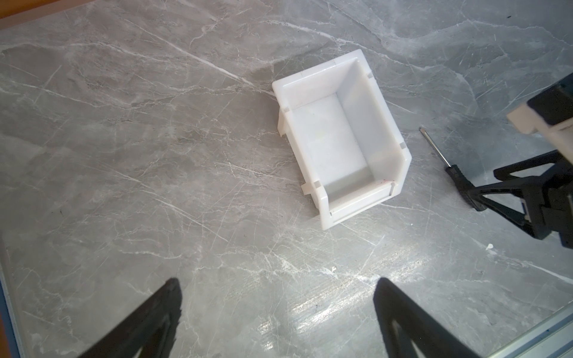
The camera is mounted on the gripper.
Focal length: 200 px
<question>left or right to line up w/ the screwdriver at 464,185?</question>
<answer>My answer: right.</answer>
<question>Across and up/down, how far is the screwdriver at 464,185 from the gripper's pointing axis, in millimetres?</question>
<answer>Shift 279 millimetres right and 63 millimetres down.</answer>
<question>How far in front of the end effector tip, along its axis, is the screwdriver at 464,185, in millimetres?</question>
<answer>Roughly 205 millimetres.</answer>
